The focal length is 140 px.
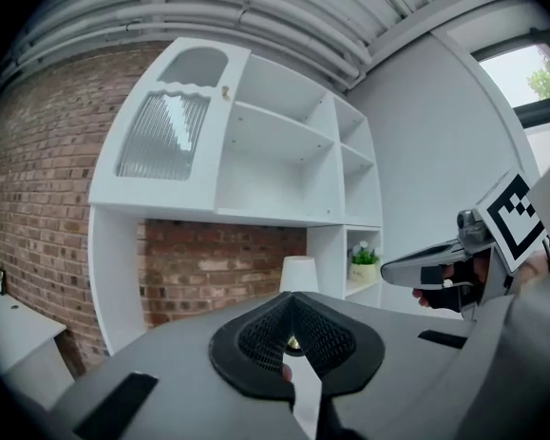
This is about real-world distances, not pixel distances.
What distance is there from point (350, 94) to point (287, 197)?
142.9 centimetres

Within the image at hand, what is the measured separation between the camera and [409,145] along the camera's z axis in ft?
2.157

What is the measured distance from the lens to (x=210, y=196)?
0.288m

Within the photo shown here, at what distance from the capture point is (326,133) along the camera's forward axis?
541 mm

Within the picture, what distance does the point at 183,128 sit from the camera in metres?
0.279

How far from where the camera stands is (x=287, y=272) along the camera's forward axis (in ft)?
1.568

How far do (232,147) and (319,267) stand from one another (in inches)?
24.50

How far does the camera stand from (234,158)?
57.1 cm

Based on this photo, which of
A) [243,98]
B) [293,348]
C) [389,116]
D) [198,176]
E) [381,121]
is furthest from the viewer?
[381,121]

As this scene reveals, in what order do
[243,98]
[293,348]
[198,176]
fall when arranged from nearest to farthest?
1. [198,176]
2. [293,348]
3. [243,98]

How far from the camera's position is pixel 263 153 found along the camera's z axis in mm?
610

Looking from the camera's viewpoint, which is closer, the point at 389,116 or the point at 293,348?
the point at 293,348

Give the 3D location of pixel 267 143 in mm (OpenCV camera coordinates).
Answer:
(-34, -305, 533)

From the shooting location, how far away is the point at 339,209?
0.467 metres

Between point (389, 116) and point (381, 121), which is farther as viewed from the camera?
point (381, 121)

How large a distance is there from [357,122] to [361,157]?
318 mm

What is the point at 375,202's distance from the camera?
59.7 centimetres

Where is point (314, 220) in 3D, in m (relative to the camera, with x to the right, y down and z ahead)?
(0.117, 0.003, 0.412)

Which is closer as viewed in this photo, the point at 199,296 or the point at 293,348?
the point at 293,348

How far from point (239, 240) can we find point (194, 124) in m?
0.463

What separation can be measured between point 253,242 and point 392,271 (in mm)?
565

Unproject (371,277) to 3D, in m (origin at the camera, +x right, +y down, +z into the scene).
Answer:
(0.421, 0.253, 0.524)

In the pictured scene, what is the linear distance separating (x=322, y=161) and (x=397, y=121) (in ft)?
2.782
